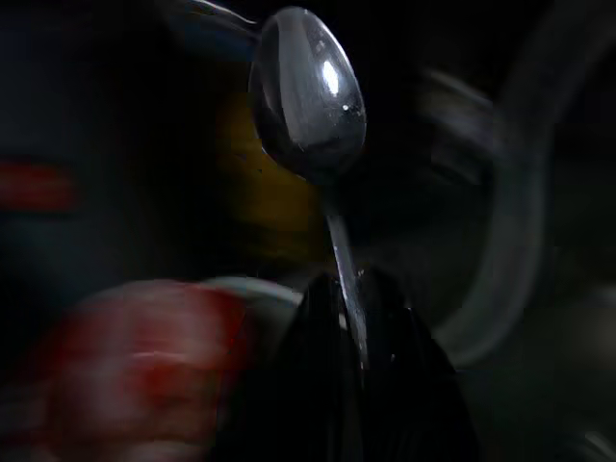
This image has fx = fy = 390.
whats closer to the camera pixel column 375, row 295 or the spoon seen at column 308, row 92 pixel column 375, row 295
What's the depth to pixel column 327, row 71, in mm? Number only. 117
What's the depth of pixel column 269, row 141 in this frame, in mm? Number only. 128
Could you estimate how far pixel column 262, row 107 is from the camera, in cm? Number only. 12.6
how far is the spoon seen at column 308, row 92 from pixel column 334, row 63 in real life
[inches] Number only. 0.5
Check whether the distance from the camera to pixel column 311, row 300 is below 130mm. Yep
